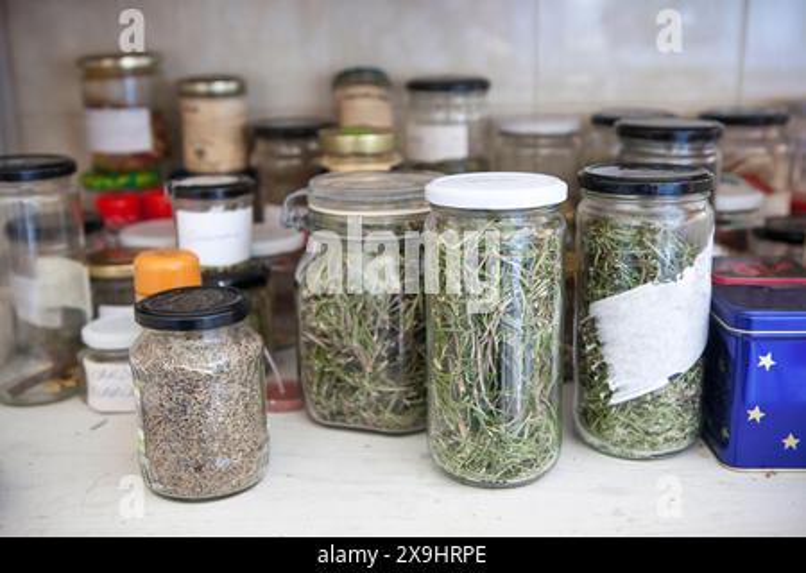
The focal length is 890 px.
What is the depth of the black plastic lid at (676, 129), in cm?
97.2
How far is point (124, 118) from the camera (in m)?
1.232
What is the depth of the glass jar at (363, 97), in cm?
124.1
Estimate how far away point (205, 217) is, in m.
0.993
